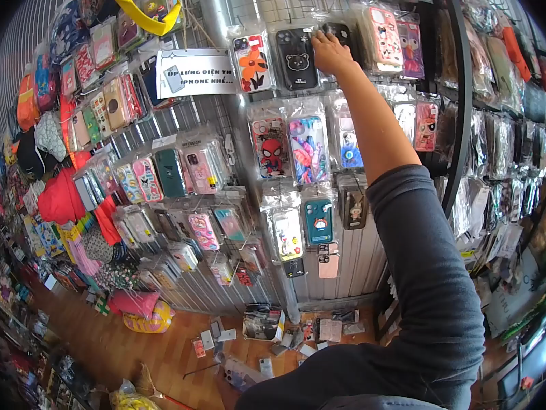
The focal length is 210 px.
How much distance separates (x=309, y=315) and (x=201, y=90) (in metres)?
1.54

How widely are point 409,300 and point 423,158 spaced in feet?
1.99

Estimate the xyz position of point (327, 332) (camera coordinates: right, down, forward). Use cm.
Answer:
(38.3, 88.2, 122.3)

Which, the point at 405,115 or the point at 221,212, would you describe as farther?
the point at 405,115

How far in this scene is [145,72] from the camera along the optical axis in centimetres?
42.0

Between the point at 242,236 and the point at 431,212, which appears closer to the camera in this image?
the point at 431,212

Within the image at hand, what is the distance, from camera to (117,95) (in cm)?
42.6

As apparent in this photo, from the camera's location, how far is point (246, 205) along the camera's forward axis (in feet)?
2.48

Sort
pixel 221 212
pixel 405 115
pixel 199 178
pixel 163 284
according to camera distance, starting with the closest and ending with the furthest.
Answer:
pixel 199 178 → pixel 221 212 → pixel 405 115 → pixel 163 284

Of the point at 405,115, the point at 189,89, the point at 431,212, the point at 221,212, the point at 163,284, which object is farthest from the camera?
the point at 163,284

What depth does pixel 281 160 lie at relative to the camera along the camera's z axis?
0.55 metres

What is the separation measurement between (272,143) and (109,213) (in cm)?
85.9

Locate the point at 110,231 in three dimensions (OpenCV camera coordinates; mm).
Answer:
(-847, 136, 847)

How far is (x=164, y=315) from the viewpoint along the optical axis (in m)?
1.45

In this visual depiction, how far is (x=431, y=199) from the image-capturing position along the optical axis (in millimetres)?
188

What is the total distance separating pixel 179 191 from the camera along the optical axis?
62.5cm

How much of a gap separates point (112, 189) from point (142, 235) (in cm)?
26.8

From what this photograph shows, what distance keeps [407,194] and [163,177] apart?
2.173ft

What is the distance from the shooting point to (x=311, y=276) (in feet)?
3.66

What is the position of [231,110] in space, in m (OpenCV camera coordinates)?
(-0.121, -0.278, 0.565)

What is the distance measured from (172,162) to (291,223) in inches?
16.16

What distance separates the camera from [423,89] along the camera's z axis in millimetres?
460

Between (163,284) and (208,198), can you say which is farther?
(163,284)
